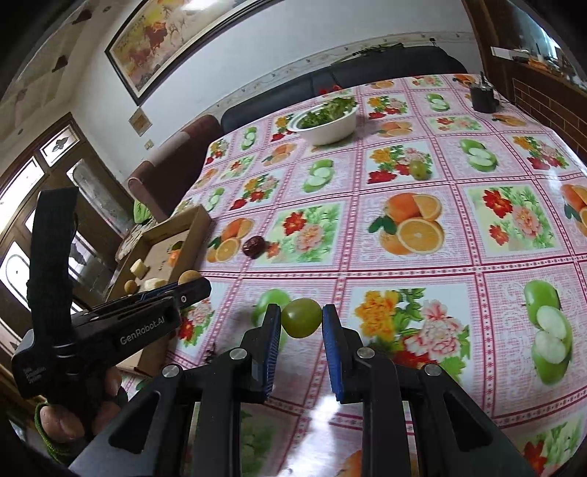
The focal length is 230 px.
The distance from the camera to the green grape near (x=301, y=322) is 0.12 m.
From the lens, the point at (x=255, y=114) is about 1.41 m away.
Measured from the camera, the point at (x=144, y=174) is 1.13 m away.
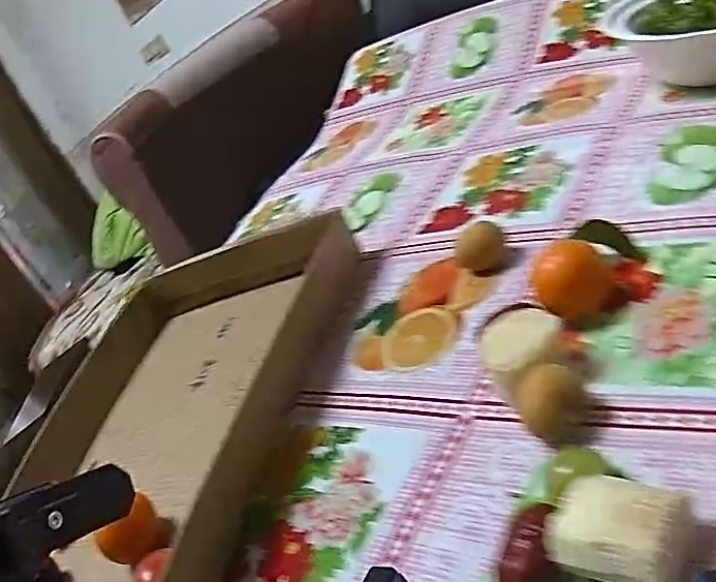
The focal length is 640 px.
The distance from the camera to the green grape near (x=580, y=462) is 0.18 m.
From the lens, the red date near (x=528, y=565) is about 0.16 m away.
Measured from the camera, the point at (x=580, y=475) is 0.18 m away.
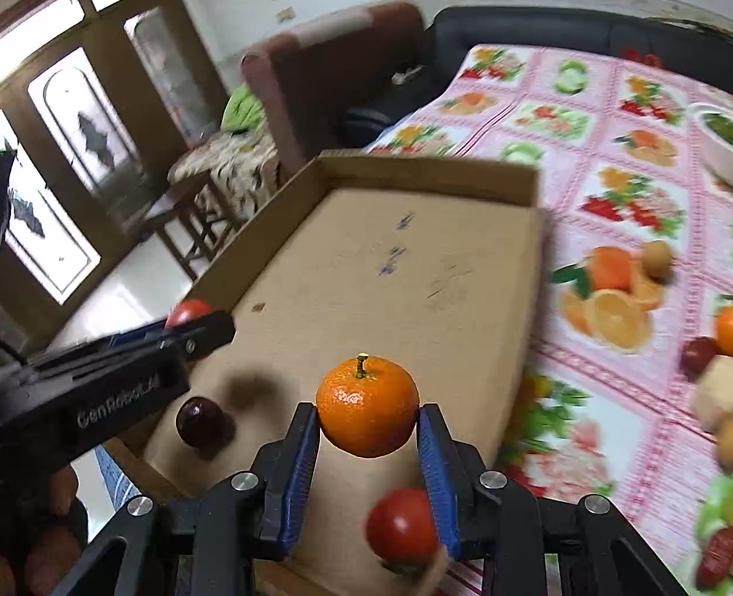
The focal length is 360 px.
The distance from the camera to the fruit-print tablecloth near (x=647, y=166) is 0.26 m.
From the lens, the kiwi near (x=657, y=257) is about 0.18 m away.
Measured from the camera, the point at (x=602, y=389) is 0.15 m away.
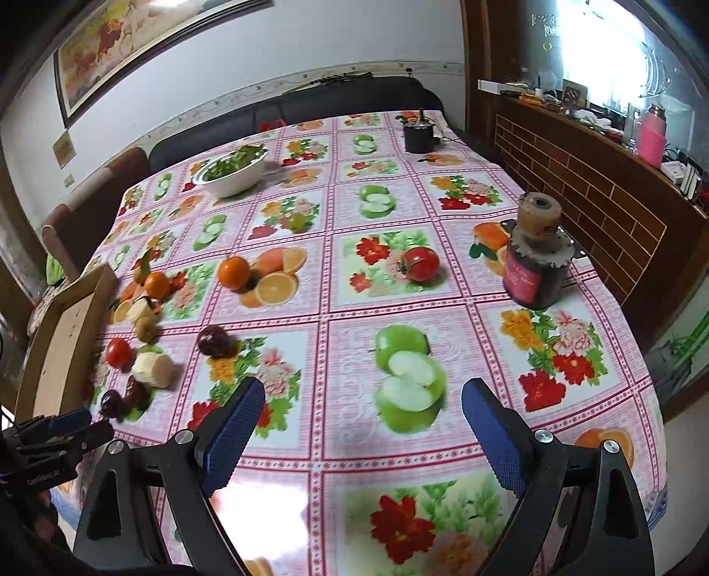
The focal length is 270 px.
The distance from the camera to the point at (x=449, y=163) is 0.39 m.
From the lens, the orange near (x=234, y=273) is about 0.25 m away.
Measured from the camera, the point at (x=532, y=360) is 0.17 m away.
